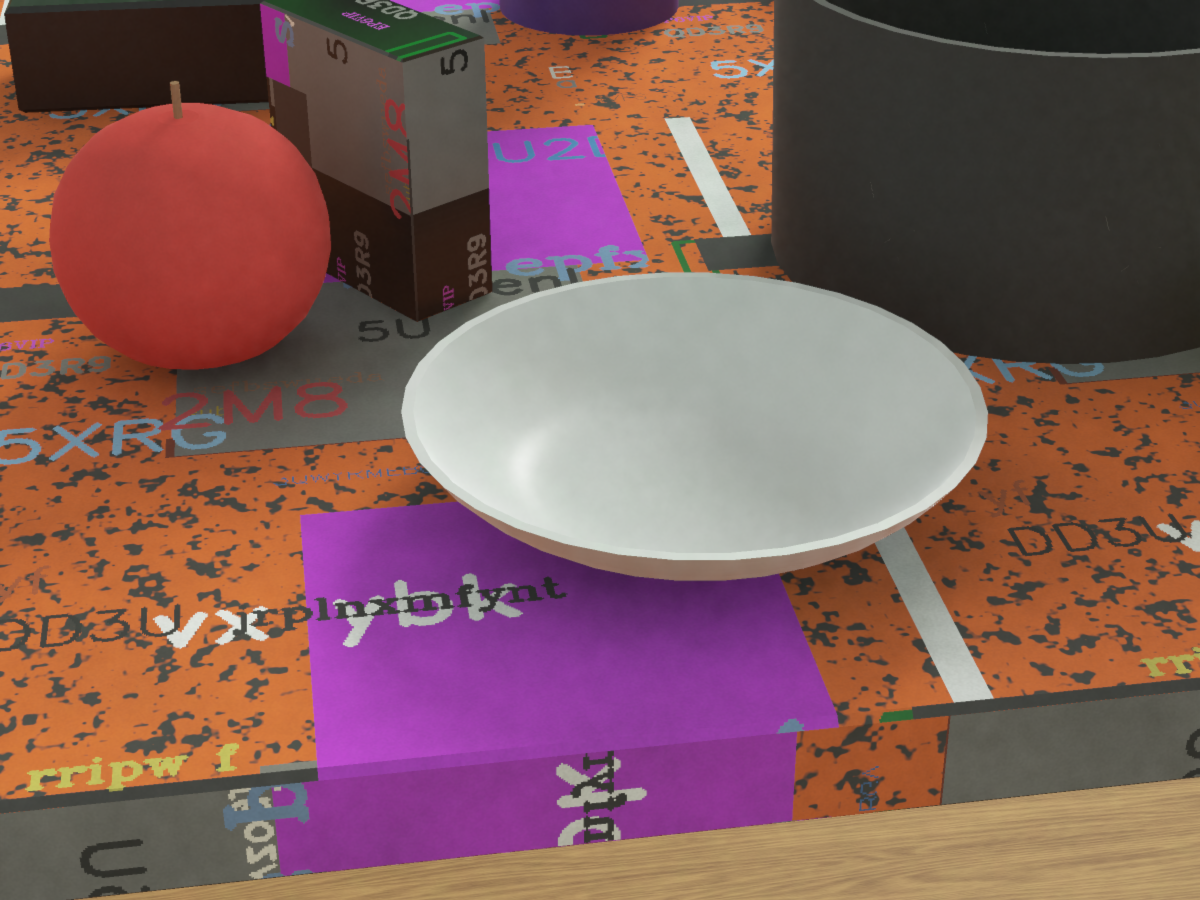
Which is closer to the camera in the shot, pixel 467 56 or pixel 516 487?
pixel 516 487

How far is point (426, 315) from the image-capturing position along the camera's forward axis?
0.645 m

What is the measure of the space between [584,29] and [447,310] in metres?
0.252

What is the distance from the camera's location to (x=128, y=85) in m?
0.791

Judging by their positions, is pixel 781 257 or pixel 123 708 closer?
pixel 123 708

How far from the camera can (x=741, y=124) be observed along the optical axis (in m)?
0.782

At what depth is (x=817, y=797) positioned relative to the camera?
1.594ft

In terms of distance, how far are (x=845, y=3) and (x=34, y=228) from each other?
281mm

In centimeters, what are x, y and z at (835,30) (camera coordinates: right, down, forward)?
(6.7, -12.0, 60.6)

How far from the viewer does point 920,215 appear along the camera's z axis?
0.610m

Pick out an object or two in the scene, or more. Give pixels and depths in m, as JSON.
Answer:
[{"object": "box", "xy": [388, 144], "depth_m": 0.621}]

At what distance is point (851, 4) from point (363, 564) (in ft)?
0.961

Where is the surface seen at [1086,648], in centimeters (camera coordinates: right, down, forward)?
(11.5, 4.7, 49.8)

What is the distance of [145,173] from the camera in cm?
57.5

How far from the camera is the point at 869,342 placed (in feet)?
1.925

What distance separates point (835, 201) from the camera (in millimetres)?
631

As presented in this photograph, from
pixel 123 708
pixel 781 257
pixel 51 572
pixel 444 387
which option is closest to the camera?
pixel 123 708
